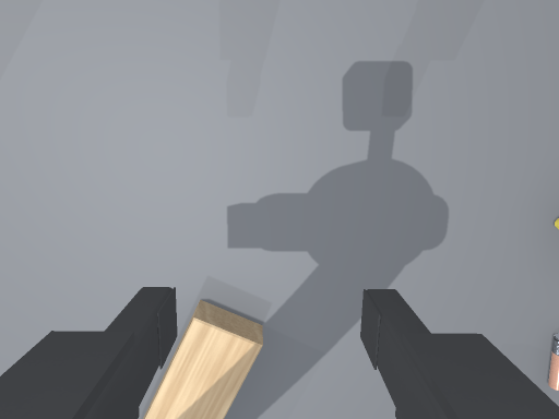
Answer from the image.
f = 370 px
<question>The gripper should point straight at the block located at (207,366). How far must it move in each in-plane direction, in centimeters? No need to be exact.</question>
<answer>4 left and 8 down</answer>
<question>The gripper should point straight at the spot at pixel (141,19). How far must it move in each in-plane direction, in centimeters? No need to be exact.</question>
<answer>8 left and 14 up</answer>
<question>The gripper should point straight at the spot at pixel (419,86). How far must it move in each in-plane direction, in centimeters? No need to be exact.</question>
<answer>10 right and 10 up</answer>
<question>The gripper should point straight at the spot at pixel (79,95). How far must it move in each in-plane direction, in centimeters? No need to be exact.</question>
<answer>12 left and 9 up</answer>
